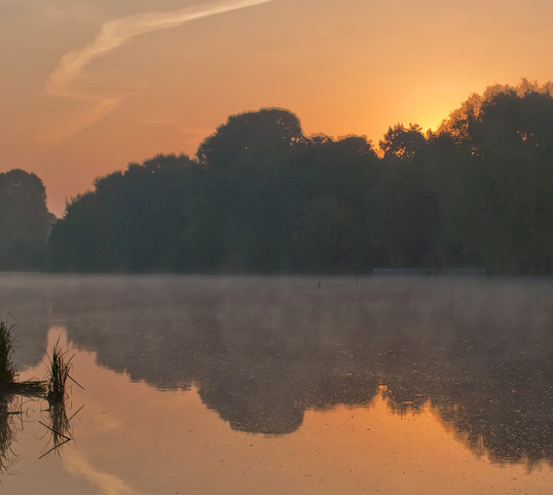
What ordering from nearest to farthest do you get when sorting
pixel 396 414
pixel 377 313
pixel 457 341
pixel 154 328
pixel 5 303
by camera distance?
pixel 396 414, pixel 457 341, pixel 154 328, pixel 377 313, pixel 5 303

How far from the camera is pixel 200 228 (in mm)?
79393

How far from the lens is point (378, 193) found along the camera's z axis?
64950 mm

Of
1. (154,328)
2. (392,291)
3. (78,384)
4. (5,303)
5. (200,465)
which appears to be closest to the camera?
(200,465)

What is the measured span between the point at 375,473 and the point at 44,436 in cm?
356

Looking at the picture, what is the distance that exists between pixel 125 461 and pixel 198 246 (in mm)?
71815

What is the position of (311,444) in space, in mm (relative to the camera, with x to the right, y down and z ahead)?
(330, 1843, 8686)

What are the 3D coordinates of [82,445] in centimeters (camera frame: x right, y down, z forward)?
(-186, 190, 879)

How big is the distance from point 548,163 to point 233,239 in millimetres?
32053

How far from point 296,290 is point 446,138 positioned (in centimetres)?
2234

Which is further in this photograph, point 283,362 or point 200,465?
point 283,362

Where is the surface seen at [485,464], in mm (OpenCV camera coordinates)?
(1747, 1813, 7811)

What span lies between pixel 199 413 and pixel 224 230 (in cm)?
6781

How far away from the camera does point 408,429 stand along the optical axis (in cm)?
940

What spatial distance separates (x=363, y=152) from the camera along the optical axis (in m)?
72.2

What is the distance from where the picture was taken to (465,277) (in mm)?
58123

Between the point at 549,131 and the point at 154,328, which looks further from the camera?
the point at 549,131

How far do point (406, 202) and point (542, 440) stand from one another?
184 ft

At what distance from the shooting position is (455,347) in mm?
17121

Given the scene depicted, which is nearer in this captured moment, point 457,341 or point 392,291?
point 457,341

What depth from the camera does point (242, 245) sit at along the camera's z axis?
248ft

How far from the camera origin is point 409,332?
20327 mm

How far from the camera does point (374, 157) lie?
71906 mm
